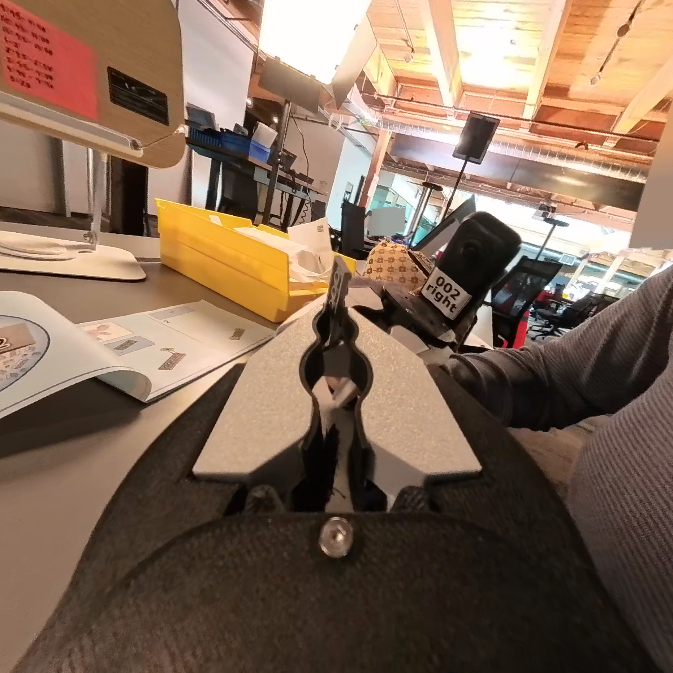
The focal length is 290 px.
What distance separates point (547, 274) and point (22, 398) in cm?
230.5

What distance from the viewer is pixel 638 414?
0.22 m

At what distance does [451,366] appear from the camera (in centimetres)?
32.2

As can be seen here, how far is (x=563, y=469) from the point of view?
2.186ft

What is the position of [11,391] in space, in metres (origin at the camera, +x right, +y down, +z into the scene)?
(-0.175, 0.030, 0.160)

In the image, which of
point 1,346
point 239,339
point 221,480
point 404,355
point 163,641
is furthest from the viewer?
point 239,339

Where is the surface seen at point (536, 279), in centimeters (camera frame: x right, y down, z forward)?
(133.1, -37.6, 191.0)

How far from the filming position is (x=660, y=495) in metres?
0.17

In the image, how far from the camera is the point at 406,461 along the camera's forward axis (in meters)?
0.07

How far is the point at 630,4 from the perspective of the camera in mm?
2763

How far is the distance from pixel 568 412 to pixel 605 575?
197 millimetres

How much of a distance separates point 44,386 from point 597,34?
5413 millimetres

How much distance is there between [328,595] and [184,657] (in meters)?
0.02

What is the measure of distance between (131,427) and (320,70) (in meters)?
1.02

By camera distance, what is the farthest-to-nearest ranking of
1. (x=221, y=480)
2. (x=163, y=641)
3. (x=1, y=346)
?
(x=1, y=346) > (x=221, y=480) > (x=163, y=641)

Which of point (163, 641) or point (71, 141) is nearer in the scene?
point (163, 641)

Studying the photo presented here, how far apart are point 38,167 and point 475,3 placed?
5.06 meters

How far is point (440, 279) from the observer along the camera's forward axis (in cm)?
24.4

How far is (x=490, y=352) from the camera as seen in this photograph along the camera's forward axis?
369 mm

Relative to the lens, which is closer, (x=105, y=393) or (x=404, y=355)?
(x=404, y=355)

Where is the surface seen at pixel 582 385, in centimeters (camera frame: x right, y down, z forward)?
(27.8, 5.7, 32.2)

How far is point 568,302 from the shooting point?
4.88m

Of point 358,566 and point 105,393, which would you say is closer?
point 358,566
